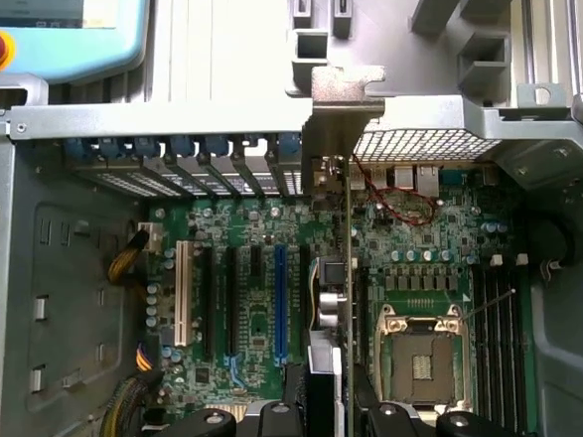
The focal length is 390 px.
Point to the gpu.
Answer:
[327, 305]

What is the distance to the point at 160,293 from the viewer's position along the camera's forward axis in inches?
13.08

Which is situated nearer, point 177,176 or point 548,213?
point 177,176

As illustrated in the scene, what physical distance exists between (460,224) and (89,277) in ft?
0.951

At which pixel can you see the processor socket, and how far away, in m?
(420, 354), 0.315 m

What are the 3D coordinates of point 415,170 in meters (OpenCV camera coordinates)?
(0.098, -0.038, 0.309)

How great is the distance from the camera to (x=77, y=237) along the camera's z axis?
251 mm

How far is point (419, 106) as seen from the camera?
187 millimetres

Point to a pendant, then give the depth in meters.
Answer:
(67, 26), 0.347 meters

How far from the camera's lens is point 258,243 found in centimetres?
33.6

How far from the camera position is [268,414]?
10.3cm

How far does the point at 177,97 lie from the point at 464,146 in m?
0.261

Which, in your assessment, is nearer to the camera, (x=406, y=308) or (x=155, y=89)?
(x=406, y=308)

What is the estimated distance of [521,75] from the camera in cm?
36.2

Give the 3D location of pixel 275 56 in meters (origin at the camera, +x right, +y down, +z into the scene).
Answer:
(-0.015, -0.154, 0.375)

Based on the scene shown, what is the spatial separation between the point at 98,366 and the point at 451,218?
29.6 centimetres

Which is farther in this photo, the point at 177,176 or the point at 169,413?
the point at 169,413

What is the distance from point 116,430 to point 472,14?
0.443m

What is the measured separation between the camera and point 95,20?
0.347 metres

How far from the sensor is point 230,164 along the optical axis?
9.98 inches
